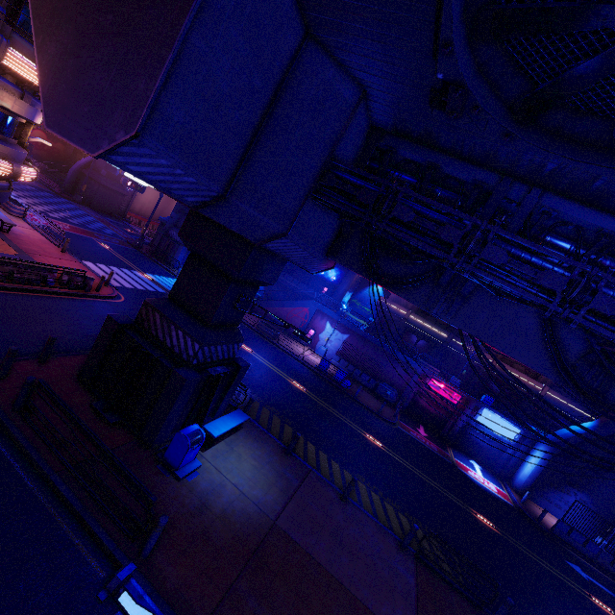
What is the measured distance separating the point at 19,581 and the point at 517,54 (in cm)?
1268

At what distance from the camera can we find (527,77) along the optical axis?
514 cm

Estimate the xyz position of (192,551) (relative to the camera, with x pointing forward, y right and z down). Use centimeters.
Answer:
(771, -288, 611)

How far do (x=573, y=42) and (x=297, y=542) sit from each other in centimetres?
1283

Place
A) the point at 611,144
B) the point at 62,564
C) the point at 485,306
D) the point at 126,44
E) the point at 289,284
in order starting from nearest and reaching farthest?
the point at 611,144 < the point at 126,44 < the point at 62,564 < the point at 485,306 < the point at 289,284

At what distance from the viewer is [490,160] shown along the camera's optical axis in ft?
28.5

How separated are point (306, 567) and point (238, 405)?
713 cm

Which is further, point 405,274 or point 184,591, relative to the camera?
point 405,274

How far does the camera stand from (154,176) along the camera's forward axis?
6934 millimetres

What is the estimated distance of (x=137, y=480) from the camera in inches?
284

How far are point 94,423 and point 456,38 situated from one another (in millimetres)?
12827

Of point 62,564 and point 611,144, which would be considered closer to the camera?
point 611,144

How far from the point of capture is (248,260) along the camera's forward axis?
9938mm

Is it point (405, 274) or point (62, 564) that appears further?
point (405, 274)

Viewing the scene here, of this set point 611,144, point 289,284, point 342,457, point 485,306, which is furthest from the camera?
point 289,284

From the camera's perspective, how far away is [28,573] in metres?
5.95

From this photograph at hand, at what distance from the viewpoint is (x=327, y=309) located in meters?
33.4

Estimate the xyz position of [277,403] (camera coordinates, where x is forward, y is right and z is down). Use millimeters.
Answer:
(18000, -1772, 5597)

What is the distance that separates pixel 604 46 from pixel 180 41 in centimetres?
643

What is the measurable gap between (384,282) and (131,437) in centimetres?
1042

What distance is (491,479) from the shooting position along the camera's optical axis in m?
25.8

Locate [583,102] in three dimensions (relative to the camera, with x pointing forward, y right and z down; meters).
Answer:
(5.01, 4.50, -3.34)

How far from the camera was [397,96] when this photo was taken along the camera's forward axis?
27.0ft
